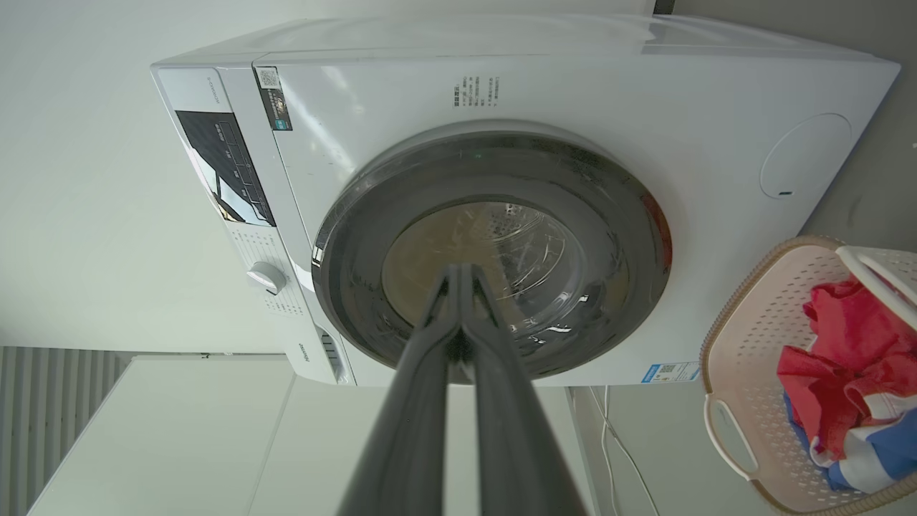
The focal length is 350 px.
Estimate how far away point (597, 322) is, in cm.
55.3
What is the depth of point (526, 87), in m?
0.360
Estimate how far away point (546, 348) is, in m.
0.608
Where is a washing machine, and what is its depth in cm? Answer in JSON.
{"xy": [590, 153], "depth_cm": 35.3}
